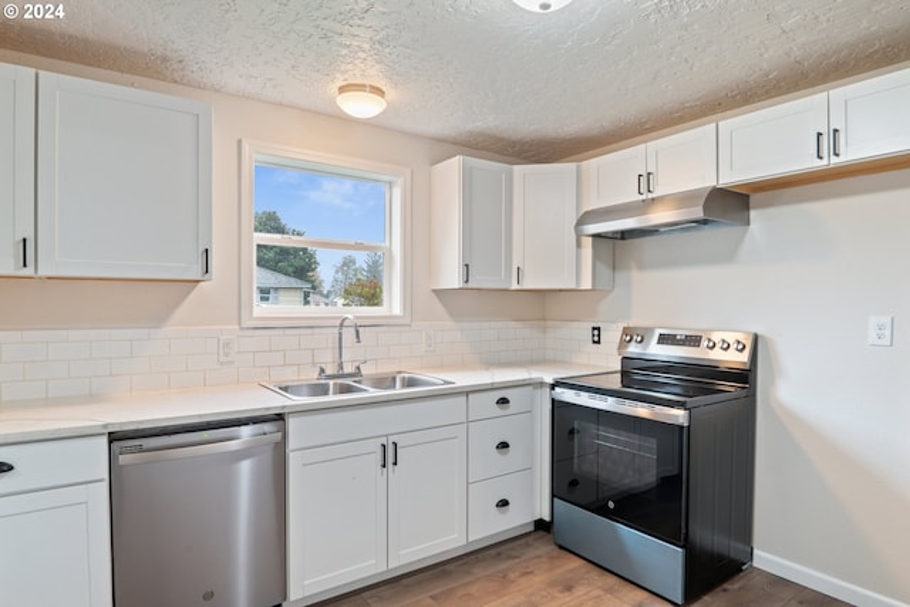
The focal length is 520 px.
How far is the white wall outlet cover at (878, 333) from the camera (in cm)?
219.5
